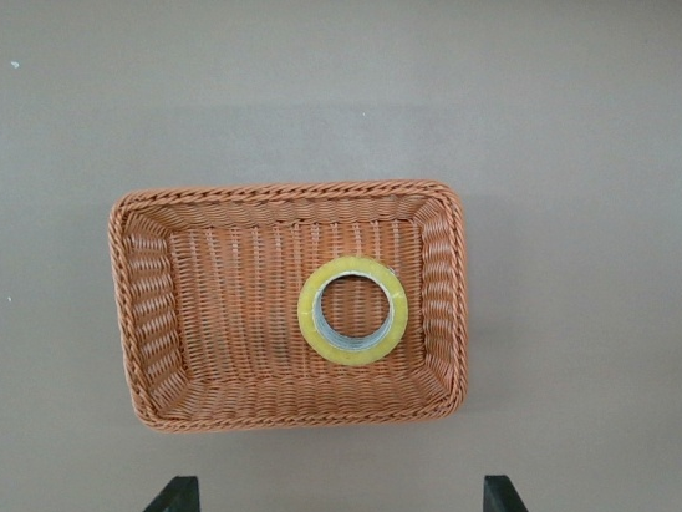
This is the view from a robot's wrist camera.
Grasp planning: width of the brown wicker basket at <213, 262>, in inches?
Around 9.4in, I'd say.

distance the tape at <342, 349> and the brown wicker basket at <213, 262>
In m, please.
approx 0.170m

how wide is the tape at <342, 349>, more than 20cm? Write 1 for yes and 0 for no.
0

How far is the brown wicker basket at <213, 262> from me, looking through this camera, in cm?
About 51.8cm.

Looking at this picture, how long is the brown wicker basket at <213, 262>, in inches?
Around 13.3in, longest side.

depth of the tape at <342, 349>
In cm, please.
The depth is 49.4cm.

